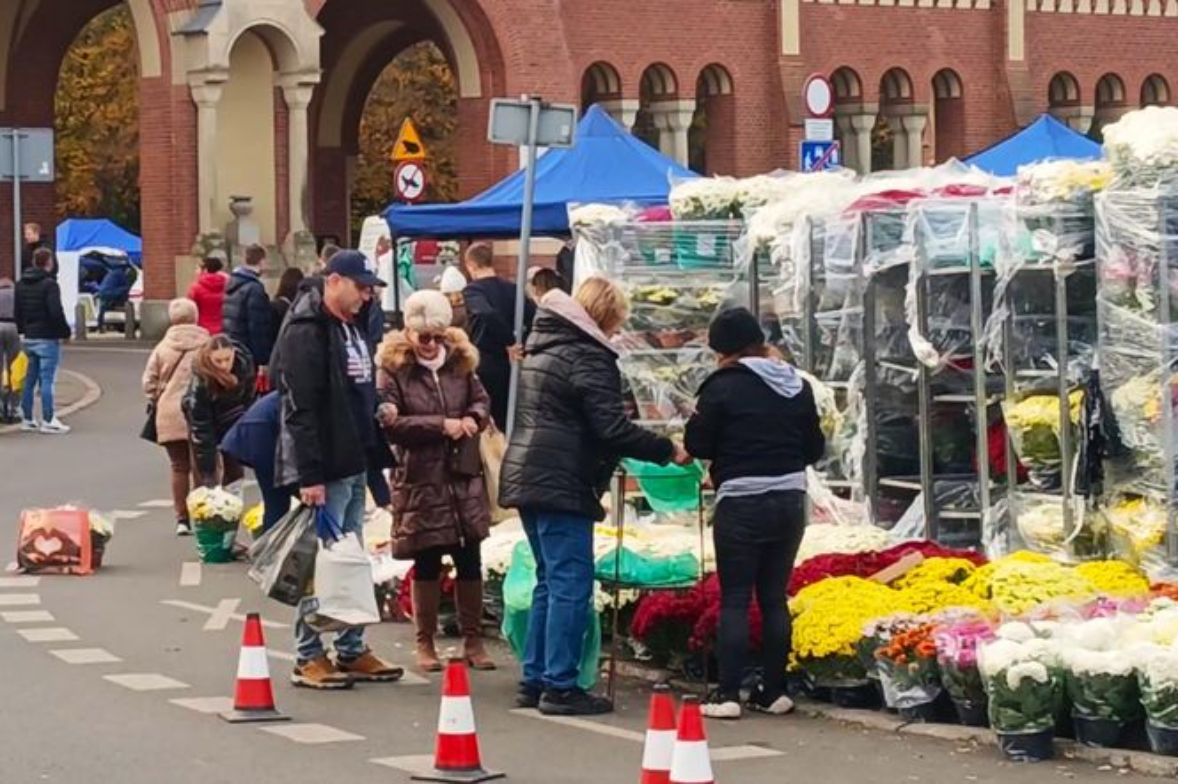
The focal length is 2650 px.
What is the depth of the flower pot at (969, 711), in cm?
1078.9
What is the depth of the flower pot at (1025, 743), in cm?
1020.3
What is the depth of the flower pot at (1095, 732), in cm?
1020.3
